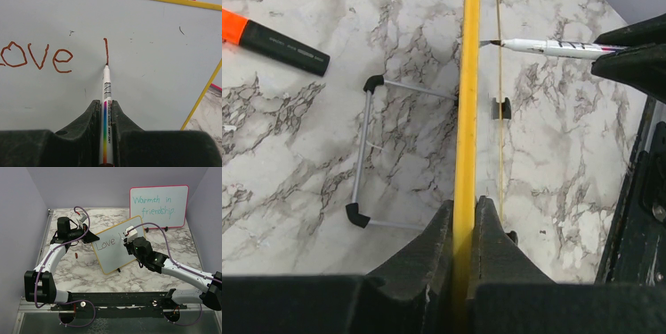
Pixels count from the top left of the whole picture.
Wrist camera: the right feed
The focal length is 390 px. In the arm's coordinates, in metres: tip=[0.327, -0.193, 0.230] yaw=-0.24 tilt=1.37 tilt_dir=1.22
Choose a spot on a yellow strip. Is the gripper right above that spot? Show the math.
Yellow strip: at (469, 74)
Spot straight below the gripper: (345, 284)
Offset right in the image ≈ -0.015 m, ignoring height (the point only appears right of the landing spot because of the viewpoint)
Offset up in the image ≈ 0.037 m
Image right, in the arm's axes = (cos(yaw), sin(yaw)) = (cos(-0.24), sin(-0.24)) = (0.971, -0.238)
Image up, in the arm's axes = (-sin(yaw), cos(yaw)) = (0.238, 0.971)
Move = offset right × image right + offset up × image up = -0.015 × (0.971, -0.238) + 0.037 × (0.238, 0.971) = (-0.006, 0.039) m
Target = tip + move = (0.327, -0.193) + (-0.006, 0.039) = (0.321, -0.154) m
Length of the move = √((-0.006)² + 0.039²) = 0.039 m
Lined up (within 0.02 m)? 0.039 ≥ 0.02, so no
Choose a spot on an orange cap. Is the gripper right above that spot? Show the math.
Orange cap: at (222, 23)
Spot straight below the gripper: (345, 284)
Offset right in the image ≈ -0.138 m
Offset up in the image ≈ 0.196 m
Image right, in the arm's axes = (cos(yaw), sin(yaw)) = (cos(-0.24), sin(-0.24)) = (0.971, -0.238)
Image up, in the arm's axes = (-sin(yaw), cos(yaw)) = (0.238, 0.971)
Move = offset right × image right + offset up × image up = -0.138 × (0.971, -0.238) + 0.196 × (0.238, 0.971) = (-0.087, 0.223) m
Target = tip + move = (0.327, -0.193) + (-0.087, 0.223) = (0.240, 0.030) m
Length of the move = √((-0.087)² + 0.223²) = 0.239 m
Lined up (within 0.02 m)? 0.239 ≥ 0.02, so no
